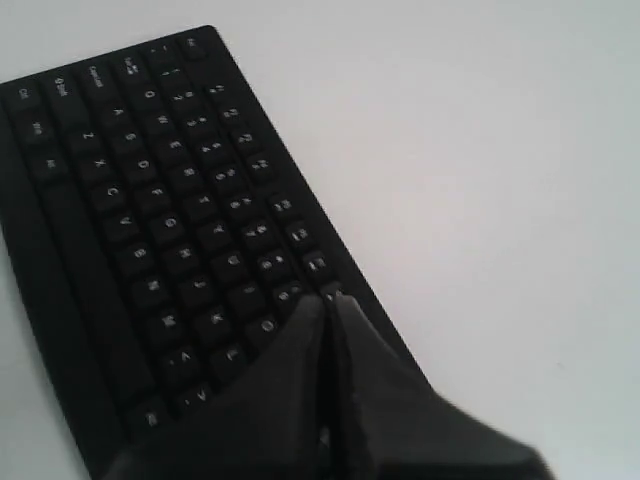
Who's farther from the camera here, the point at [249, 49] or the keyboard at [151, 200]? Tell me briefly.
The point at [249, 49] is farther.
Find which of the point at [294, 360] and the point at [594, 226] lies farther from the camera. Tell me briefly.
The point at [594, 226] is the more distant one.
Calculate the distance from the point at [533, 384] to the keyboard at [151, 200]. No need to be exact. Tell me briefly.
They're about 9 inches apart.
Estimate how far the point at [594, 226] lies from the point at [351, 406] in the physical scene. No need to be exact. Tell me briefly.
Somewhere around 11 inches.
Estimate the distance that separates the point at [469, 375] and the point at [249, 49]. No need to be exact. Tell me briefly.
About 10 inches, straight-line.
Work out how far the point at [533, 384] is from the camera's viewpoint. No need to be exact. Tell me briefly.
I'd estimate 10 inches.
